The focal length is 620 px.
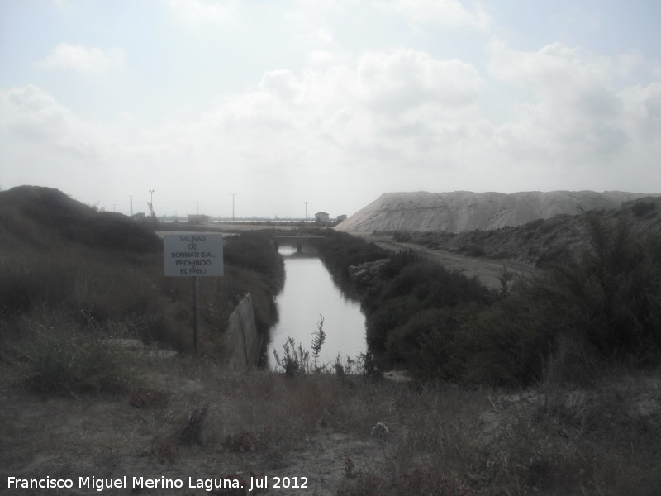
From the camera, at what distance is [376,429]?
226 inches

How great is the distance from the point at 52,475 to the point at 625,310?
234 inches

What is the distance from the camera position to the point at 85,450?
4.88 meters

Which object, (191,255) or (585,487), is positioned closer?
(585,487)

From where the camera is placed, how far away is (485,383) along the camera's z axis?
8.40 meters

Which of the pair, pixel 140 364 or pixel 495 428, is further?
pixel 140 364

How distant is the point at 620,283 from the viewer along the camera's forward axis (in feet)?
24.1

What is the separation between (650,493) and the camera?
3.89 metres

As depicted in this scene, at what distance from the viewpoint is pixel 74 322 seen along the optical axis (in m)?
9.45

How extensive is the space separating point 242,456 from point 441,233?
232 feet

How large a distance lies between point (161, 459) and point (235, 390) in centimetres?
254

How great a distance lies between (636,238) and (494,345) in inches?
95.4

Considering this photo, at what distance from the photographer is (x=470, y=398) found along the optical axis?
6879 mm

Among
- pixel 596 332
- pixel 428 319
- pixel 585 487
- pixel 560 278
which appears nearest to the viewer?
pixel 585 487

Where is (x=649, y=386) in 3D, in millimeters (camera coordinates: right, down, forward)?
(3022, 1313, 5898)

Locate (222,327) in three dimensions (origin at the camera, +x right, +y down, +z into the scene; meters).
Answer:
(-2.68, 1.98, 15.44)

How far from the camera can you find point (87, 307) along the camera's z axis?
434 inches

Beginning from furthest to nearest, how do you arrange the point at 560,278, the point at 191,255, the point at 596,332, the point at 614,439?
the point at 191,255, the point at 560,278, the point at 596,332, the point at 614,439

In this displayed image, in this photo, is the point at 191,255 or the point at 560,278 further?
the point at 191,255

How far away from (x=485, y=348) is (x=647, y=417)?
12.3 feet

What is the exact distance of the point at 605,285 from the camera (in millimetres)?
7664

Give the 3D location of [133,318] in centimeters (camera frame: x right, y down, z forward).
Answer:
(-356, 128, 1123)

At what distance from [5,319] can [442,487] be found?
8.59m
